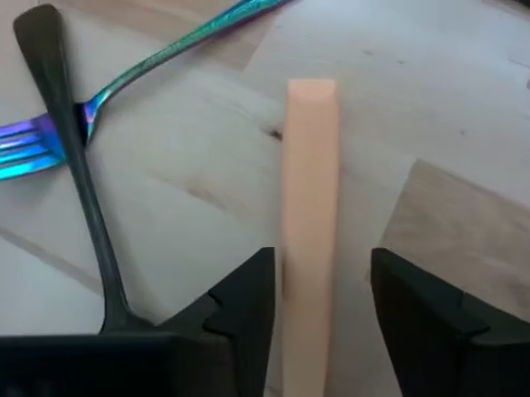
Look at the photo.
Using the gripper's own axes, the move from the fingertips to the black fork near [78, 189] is 9 cm left, 2 cm up and 2 cm forward.
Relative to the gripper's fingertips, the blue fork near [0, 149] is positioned 12 cm left, 3 cm up and 4 cm forward.
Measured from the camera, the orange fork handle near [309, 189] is 12 cm away.
